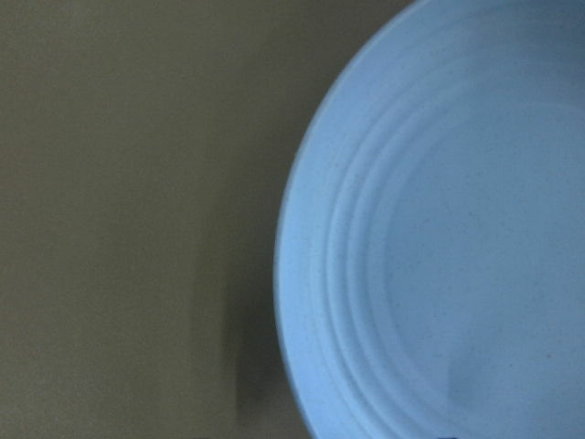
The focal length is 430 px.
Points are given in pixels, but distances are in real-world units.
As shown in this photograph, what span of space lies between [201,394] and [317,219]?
82 millimetres

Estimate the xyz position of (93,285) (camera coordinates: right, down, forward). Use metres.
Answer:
(-0.076, 0.024, 0.161)

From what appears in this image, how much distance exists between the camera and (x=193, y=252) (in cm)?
16.5

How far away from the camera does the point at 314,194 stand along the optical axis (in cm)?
15.1

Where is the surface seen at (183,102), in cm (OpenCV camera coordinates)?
(-4.2, -4.6, 16.4)

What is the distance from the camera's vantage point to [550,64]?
0.564 feet

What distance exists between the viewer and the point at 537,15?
16.3 cm

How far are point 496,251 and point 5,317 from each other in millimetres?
193

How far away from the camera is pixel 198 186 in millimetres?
165

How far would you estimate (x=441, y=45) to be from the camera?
158 mm

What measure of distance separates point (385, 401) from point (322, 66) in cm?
13.4

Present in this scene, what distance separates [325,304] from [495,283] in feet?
0.237

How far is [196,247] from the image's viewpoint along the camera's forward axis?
0.165 m

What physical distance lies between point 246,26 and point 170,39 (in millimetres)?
30

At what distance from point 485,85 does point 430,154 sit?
0.116ft

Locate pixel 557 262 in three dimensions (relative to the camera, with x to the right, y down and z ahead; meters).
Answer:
(0.110, 0.017, 0.176)

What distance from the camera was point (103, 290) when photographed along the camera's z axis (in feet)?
0.531

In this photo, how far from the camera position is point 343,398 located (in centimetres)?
15.7
